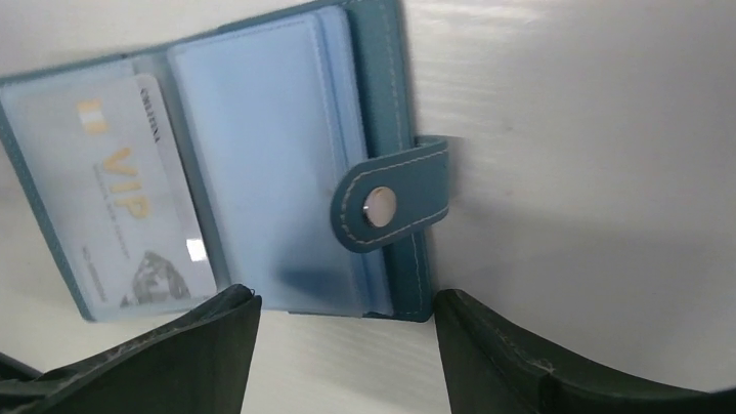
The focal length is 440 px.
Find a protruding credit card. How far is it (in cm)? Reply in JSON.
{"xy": [93, 132], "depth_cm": 15.8}
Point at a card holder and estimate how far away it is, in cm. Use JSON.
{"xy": [286, 159], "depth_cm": 13.8}
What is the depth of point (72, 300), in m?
0.245
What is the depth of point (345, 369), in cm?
18.4
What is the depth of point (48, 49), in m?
0.180
